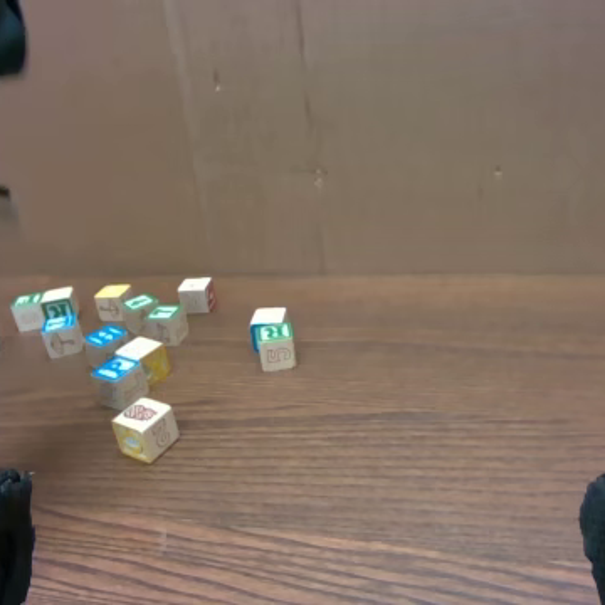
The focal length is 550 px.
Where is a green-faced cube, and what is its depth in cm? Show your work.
Position in the image: (278, 333)
Endpoints: (273, 325), (278, 370)
Span in pixels = sqrt((278 - 273)^2 + (370 - 325)^2) = 45 px
Physical span ≈ 4.0 cm
Distance = focal length * physical span / span in pixels = 550 * 4.0 / 45 = 48.9 cm
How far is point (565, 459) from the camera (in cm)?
34.6
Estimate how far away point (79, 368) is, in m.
0.508
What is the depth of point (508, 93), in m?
0.528
